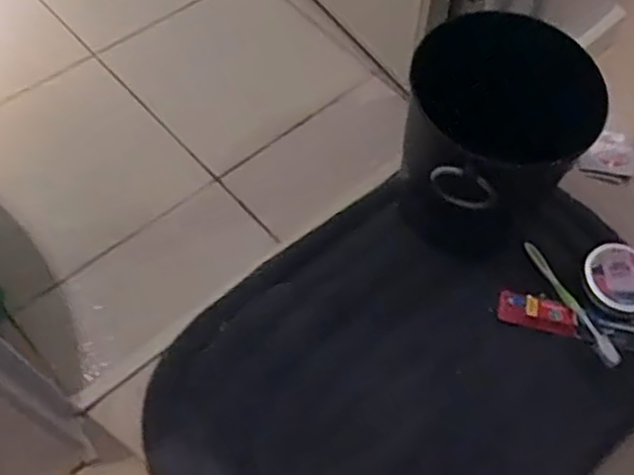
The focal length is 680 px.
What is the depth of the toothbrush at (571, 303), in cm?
82.5
